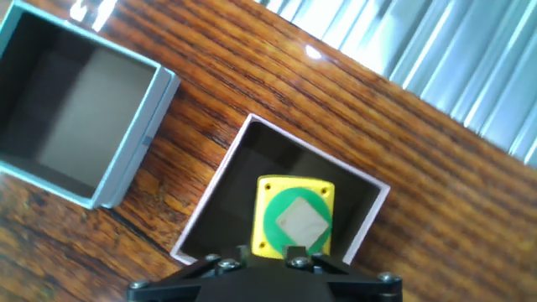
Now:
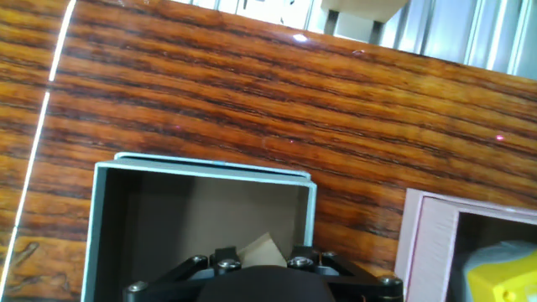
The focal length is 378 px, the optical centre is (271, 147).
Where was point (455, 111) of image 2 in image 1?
[305, 73]
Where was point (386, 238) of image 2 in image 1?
[224, 149]
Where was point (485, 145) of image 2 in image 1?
[320, 106]
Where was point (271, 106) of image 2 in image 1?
[172, 24]
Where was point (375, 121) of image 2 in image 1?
[245, 61]
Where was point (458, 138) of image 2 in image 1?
[301, 94]
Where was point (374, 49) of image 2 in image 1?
[261, 8]
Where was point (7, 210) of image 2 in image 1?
out of view
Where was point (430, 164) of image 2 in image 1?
[275, 106]
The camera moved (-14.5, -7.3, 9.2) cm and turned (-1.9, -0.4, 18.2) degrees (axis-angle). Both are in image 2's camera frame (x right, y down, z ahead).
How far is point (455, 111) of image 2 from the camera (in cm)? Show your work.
Same point in image 1: (305, 73)
Lens distortion: small
With the camera's turn undone = (305, 73) rotated by (1.9, 0.4, -18.2) degrees = (281, 53)
Shift in x = 281 − 455 = -174 px
Pixels from centre = 281 − 271 = 10 px
Depth = (focal length × move right − pixels from centre × move ahead) / shift = (378 × (-14.5) − 10 × 9.2) / (-174) = (-5481 − 92) / (-174) = -5573 / (-174) = 32.0 cm
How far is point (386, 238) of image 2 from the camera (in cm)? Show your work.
Same point in image 1: (224, 149)
Lens distortion: small
With the camera's turn undone = (224, 149) rotated by (1.9, 0.4, -18.2) degrees = (228, 151)
Shift in x = 228 − 386 = -158 px
Pixels from centre = 228 − 271 = -43 px
Depth = (focal length × move right − pixels from centre × move ahead) / shift = (378 × (-14.5) − (-43) × 9.2) / (-158) = (-5481 − (-395.6)) / (-158) = -5085.4 / (-158) = 32.2 cm
